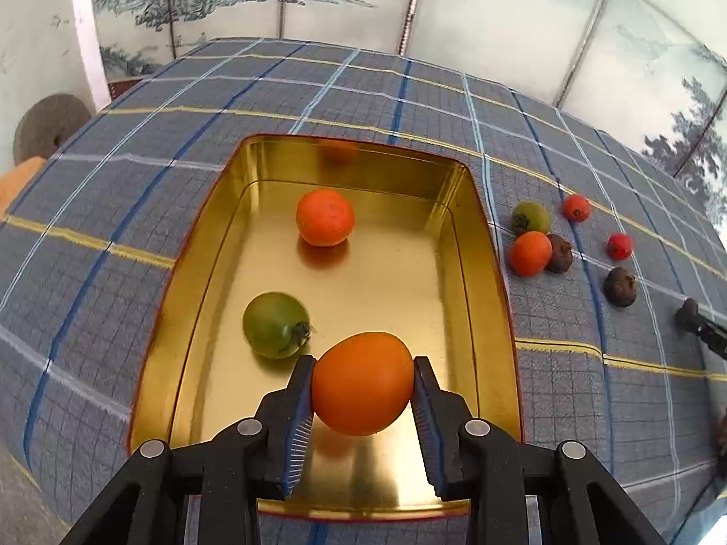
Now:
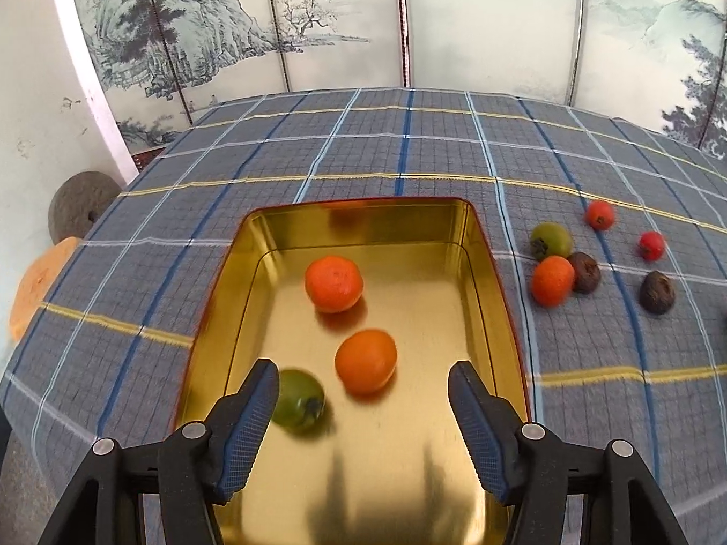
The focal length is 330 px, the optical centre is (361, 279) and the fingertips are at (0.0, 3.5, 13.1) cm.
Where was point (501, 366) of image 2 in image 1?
[480, 321]
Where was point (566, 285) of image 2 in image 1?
[544, 258]
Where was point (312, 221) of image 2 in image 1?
[309, 155]
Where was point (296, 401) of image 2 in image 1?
[283, 326]
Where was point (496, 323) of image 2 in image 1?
[478, 281]
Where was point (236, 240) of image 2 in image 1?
[230, 163]
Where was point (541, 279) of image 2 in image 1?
[521, 249]
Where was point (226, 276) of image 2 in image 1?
[215, 198]
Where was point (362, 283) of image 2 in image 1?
[353, 221]
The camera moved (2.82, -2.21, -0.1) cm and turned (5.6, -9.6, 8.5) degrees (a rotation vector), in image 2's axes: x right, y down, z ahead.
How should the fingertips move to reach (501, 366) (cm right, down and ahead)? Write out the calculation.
Match in image 1: (480, 321)
Lens distortion: too large to triangulate
Estimated depth ≈ 17.5 cm
Right of the camera ≈ 8.1 cm
Down from the camera ≈ 5.1 cm
Offset = (right, down, depth) - fingertips = (8.1, 5.1, 17.5) - (0.0, 3.5, 13.1) = (8.1, 1.6, 4.4) cm
Would closing now pinch that exact spot? no
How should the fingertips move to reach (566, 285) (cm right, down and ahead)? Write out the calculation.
Match in image 1: (544, 258)
Lens distortion: too large to triangulate
Estimated depth ≈ 20.1 cm
Right of the camera ≈ 14.5 cm
Down from the camera ≈ 0.4 cm
Offset = (right, down, depth) - fingertips = (14.5, 0.4, 20.1) - (0.0, 3.5, 13.1) = (14.5, -3.1, 7.0) cm
Would closing now pinch that exact spot? no
